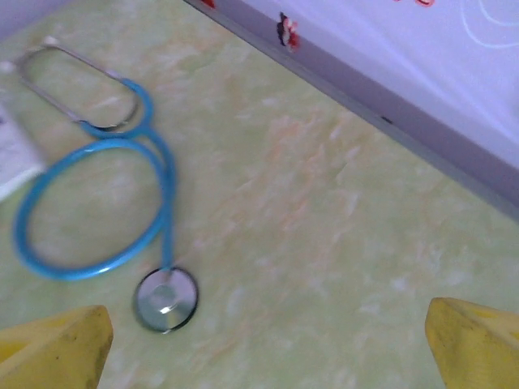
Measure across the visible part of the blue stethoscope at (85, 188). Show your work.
True size: about 13.4 cm
Endpoints: (23, 200), (175, 172)
Size in pixels = sqrt((175 - 23)^2 + (200 - 172)^2) = 155 px
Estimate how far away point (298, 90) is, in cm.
31.2
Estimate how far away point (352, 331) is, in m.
0.22
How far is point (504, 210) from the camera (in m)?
0.25
